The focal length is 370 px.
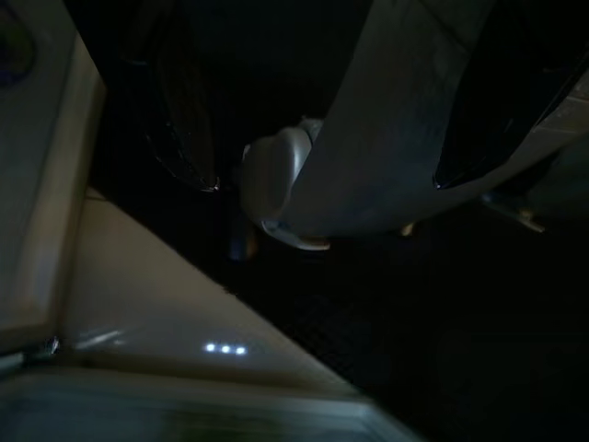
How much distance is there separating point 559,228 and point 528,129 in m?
0.891

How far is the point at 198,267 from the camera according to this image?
656 millimetres

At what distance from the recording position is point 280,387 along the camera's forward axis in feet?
2.183

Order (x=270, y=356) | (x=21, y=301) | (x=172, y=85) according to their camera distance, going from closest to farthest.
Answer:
1. (x=172, y=85)
2. (x=21, y=301)
3. (x=270, y=356)

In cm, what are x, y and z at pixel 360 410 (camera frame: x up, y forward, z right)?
(-31.7, 63.2, 11.3)

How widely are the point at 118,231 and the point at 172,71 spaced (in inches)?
25.61

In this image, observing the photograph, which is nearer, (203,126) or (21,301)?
(203,126)

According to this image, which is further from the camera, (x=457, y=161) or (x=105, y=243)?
(x=105, y=243)

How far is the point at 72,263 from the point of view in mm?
640

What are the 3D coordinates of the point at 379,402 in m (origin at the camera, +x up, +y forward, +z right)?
(-0.321, 0.668, 0.155)

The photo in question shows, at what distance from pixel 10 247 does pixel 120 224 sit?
187 millimetres

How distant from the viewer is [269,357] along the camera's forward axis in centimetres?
66.5

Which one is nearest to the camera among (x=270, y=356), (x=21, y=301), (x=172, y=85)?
(x=172, y=85)

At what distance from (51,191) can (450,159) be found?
2.081 ft

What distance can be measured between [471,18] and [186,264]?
0.638 meters

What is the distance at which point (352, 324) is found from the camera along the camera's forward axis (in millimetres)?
676

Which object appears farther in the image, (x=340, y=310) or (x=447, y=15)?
(x=340, y=310)

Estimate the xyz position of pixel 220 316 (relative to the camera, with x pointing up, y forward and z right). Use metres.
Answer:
(-0.159, 0.659, -0.136)

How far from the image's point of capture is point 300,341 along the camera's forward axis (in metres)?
0.666

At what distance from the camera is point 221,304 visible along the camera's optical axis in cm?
66.0

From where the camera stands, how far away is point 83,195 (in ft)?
2.121

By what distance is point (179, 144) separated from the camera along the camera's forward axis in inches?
3.27

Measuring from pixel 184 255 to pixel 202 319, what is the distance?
120mm
